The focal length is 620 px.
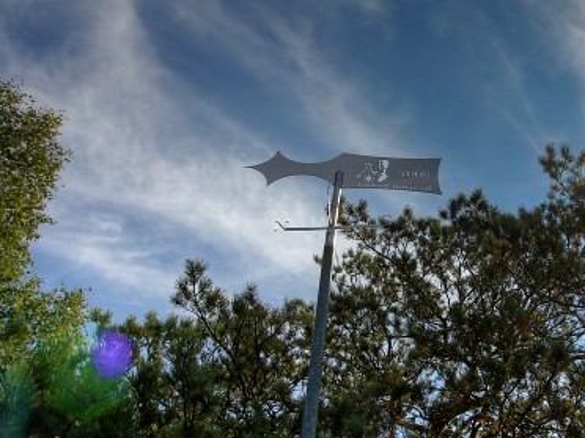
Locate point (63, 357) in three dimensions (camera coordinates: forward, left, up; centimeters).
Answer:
(400, 127, -83)

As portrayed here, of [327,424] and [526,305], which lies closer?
[327,424]

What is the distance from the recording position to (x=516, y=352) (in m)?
5.21

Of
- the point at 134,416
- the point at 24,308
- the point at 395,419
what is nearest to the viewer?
the point at 134,416

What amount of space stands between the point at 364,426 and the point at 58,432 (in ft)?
5.89

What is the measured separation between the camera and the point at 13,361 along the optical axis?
388 cm

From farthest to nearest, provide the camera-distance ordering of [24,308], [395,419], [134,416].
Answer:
[24,308]
[395,419]
[134,416]

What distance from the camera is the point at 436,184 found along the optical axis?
397cm

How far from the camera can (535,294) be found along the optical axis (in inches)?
237

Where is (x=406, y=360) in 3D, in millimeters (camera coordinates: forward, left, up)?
(5846, -1137, -1384)

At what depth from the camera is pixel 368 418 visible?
4.51 meters

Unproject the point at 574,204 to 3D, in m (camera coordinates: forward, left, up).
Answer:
(5.98, -2.96, 0.15)

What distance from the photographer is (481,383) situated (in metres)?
5.49

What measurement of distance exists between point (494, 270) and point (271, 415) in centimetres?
277

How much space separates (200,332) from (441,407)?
7.89 ft

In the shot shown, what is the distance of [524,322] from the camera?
5675mm

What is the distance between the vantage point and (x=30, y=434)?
12.4 feet

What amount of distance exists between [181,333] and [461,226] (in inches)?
136

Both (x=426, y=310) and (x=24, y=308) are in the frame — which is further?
(x=24, y=308)

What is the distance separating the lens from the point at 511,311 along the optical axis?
5663 millimetres

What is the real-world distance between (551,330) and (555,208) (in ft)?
4.27

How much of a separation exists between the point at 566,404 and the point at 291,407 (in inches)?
104

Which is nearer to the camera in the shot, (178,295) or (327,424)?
(327,424)
